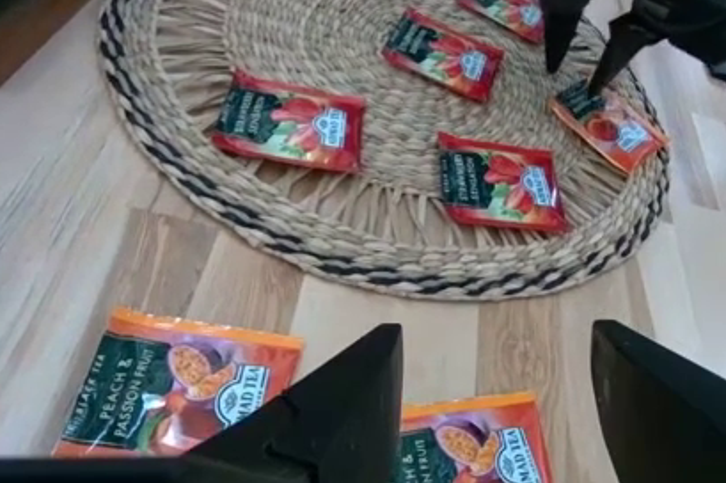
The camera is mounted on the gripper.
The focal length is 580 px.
If you kept only the pixel columns with index above width / 2, would the red-orange tea sachet at (600, 118) still be visible?
[1] yes [2] no
=> 1
From which side should air be blown at the red-orange tea sachet at (600, 118) to move it toward the photo's middle, left or right?
[1] right [2] left
=> 1
Adding atmospheric haze in post, where far objects fade toward gray, which of the red-orange tea sachet at (600, 118) or the orange tea sachet at (183, 375) would fade more toward gray?
[1] the red-orange tea sachet [2] the orange tea sachet
=> 1
If you slide a card upward over the picture from the bottom, which of the orange tea sachet at (183, 375) or the red-orange tea sachet at (600, 118) disappears sooner?
[1] the red-orange tea sachet [2] the orange tea sachet
=> 2
